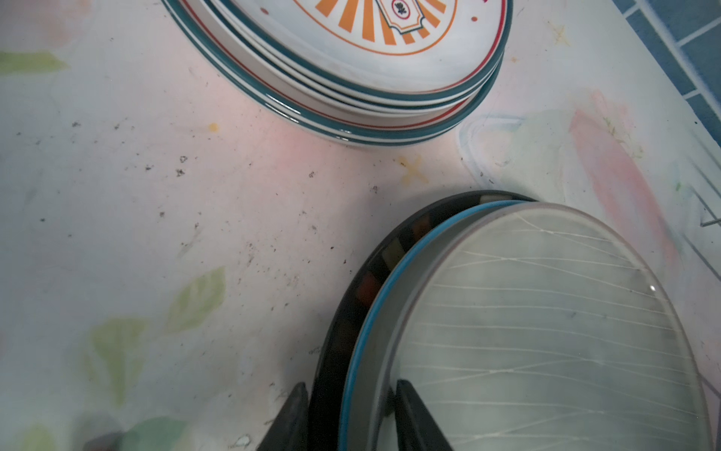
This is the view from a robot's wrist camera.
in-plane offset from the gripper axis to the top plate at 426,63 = right: 4.1 centimeters, up: 10.8 centimeters
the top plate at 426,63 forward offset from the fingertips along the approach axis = 9.3 centimeters
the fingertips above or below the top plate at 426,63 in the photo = below
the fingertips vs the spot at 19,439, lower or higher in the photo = higher
